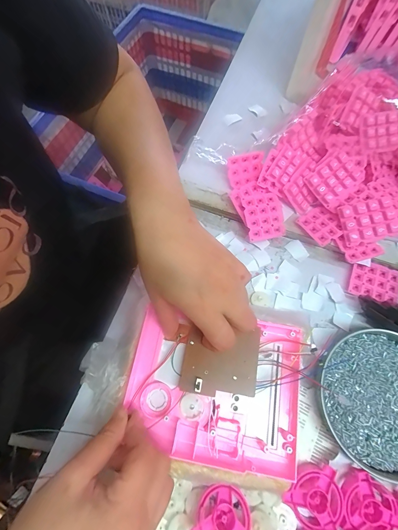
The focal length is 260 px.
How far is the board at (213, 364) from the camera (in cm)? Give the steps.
Edges: (182, 362), (258, 362)
Real size ~ 7.6 cm
Size in the image = 258 - 182 = 76 px
Distance = focal length * real size / size in the image = 260 * 7.6 / 76 = 26.0 cm
